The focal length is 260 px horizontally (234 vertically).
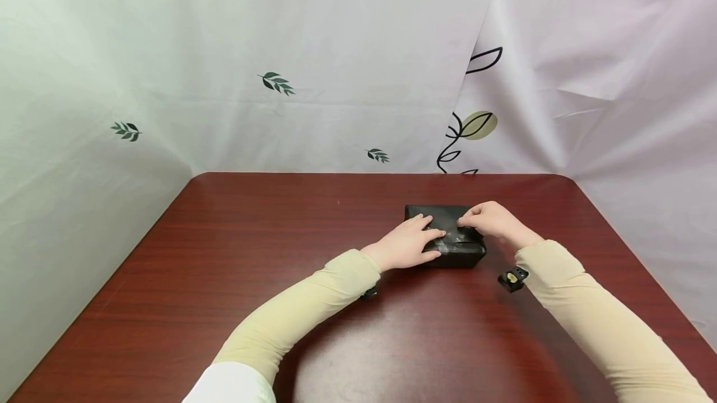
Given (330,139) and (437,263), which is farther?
(330,139)

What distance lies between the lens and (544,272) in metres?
0.327

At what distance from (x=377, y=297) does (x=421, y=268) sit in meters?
0.107

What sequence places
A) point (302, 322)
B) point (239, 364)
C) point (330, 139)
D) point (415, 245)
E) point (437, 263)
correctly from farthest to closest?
point (330, 139)
point (437, 263)
point (415, 245)
point (302, 322)
point (239, 364)

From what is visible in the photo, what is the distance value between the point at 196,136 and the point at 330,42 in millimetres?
383

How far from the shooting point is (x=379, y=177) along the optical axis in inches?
27.62

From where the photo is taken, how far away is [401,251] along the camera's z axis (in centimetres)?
38.4

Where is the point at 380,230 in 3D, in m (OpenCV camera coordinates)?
(0.036, 0.068, 0.554)

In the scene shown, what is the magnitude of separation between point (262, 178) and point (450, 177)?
1.670 feet

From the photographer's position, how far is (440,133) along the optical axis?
0.580m

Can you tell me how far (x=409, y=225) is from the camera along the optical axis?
444mm

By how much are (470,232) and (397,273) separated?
0.518ft

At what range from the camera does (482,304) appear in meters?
0.438

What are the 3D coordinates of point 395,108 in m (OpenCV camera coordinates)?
(0.066, -0.217, 0.539)

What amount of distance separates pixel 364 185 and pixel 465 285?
13.77 inches

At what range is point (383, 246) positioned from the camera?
38.6 centimetres

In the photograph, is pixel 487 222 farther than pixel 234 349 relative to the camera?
Yes

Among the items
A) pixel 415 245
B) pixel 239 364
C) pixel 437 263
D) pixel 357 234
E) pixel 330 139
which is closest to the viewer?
pixel 239 364

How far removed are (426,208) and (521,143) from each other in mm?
312

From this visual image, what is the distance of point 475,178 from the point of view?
689 millimetres

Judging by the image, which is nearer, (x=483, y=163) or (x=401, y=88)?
(x=401, y=88)

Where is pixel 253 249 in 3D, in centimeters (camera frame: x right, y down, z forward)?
(-22.6, 10.8, 52.8)

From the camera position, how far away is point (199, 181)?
68.9 cm
